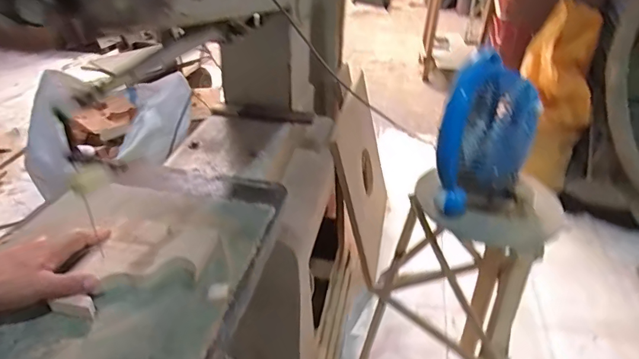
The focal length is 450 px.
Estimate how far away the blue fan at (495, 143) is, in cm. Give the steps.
Edges: (495, 50), (443, 214)
True size ≈ 28.6 cm
Size in the image = √((495 - 443)² + (214 - 50)²) = 172 px
Distance = focal length · true size / size in the image = 450 · 28.6 / 172 = 74.8 cm
